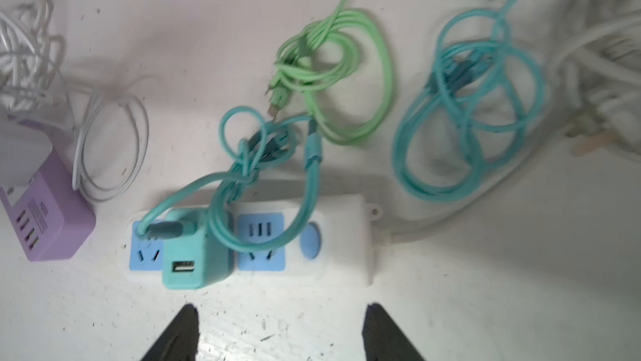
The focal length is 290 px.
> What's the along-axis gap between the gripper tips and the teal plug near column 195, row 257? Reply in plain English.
Close to 5.4 cm.
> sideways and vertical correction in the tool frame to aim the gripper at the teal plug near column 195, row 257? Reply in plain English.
To line the gripper up with the teal plug near column 195, row 257 in its own frame, it should move 4.5 cm to the left and 3.0 cm down.
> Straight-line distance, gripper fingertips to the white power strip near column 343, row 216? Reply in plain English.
Looks like 9.5 cm.
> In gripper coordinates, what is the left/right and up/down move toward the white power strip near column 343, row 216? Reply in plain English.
Move 3.9 cm to the right and 2.8 cm down.
